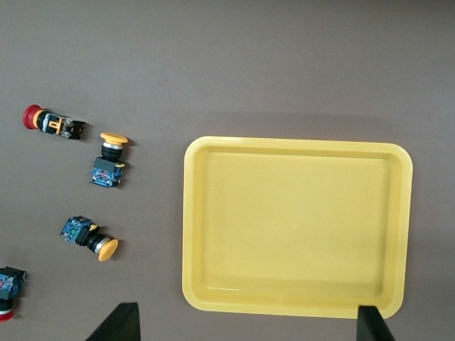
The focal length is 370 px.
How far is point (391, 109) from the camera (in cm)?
55.5
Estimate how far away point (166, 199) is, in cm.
58.1
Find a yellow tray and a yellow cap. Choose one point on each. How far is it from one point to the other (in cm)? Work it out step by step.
Yellow tray: at (297, 223), depth ≈ 57.5 cm
Yellow cap: at (105, 252), depth ≈ 56.0 cm
Gap in the image plane ≈ 29.4 cm
Depth gap = 57.5 − 56.0 = 1.5 cm
Total distance = √(gap in the image plane² + depth gap²) = √(29.4² + 1.5²) = 29.4 cm
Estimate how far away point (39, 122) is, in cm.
54.2
